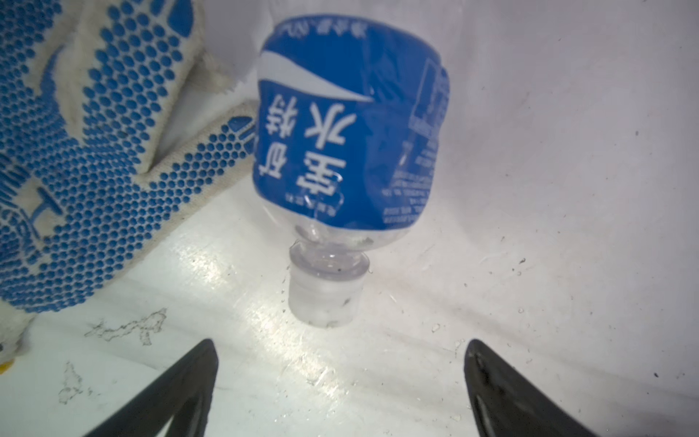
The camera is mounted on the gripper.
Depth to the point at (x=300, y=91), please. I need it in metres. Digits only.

0.069

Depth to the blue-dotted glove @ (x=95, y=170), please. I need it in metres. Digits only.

0.112

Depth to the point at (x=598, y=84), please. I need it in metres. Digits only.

0.121

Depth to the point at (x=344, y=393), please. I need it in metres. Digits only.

0.156

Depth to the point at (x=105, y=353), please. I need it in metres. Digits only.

0.141

